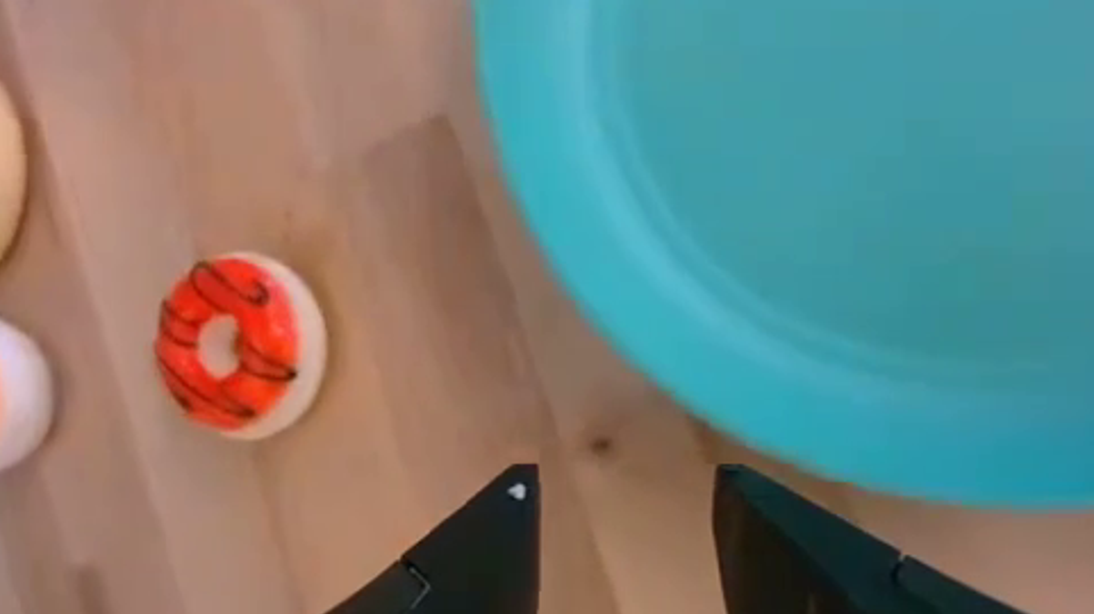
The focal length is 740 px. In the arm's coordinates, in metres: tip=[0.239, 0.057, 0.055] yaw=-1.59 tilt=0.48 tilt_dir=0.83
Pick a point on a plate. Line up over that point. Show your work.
Plate: at (917, 201)
Spot straight below the gripper: (723, 449)
Gap right in the picture ≈ 0.039 m
Gap up in the picture ≈ 0.053 m
Picture right, in the arm's axes = (cos(yaw), sin(yaw)) = (cos(-1.59), sin(-1.59)) = (-0.019, -1.000)
Picture up, in the arm's axes = (-sin(yaw), cos(yaw)) = (1.000, -0.019)
Move = gap right × picture right + gap up × picture up = 0.039 × (-0.019, -1.000) + 0.053 × (1.000, -0.019) = (0.052, -0.040) m
Target = tip + move = (0.239, 0.057) + (0.052, -0.040) = (0.291, 0.017) m
Length of the move = √(0.052² + (-0.040)²) = 0.066 m
Lined up already (within 0.02 m)? 0.066 ≥ 0.02, so no
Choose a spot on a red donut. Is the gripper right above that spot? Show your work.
Red donut: at (239, 344)
Spot straight below the gripper: (723, 449)
Gap right in the picture ≈ -0.122 m
Gap up in the picture ≈ 0.024 m
Picture right, in the arm's axes = (cos(yaw), sin(yaw)) = (cos(-1.59), sin(-1.59)) = (-0.019, -1.000)
Picture up, in the arm's axes = (-sin(yaw), cos(yaw)) = (1.000, -0.019)
Move = gap right × picture right + gap up × picture up = -0.122 × (-0.019, -1.000) + 0.024 × (1.000, -0.019) = (0.026, 0.122) m
Target = tip + move = (0.239, 0.057) + (0.026, 0.122) = (0.265, 0.179) m
Length of the move = √(0.026² + 0.122²) = 0.125 m
Lined up (within 0.02 m)? 0.125 ≥ 0.02, so no
